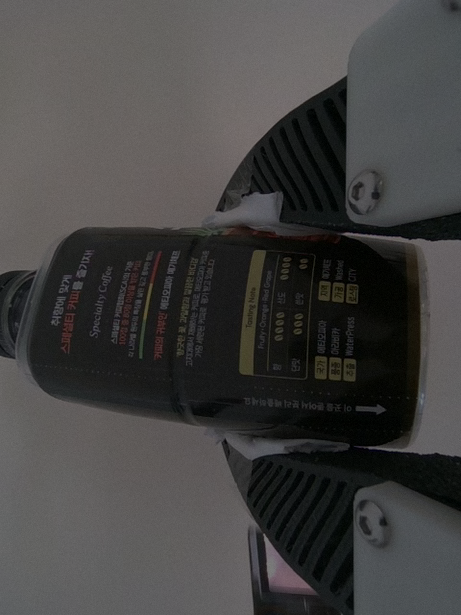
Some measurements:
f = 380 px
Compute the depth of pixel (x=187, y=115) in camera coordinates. 22cm.
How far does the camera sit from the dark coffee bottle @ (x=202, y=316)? 9cm.
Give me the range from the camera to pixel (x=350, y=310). 9cm.
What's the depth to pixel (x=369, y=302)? 9cm.
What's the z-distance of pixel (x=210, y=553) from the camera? 23cm.
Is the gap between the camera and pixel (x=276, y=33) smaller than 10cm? Nope.
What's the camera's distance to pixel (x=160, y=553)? 24cm.
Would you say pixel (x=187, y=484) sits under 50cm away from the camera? Yep.
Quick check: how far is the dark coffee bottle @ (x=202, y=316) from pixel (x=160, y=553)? 21cm.
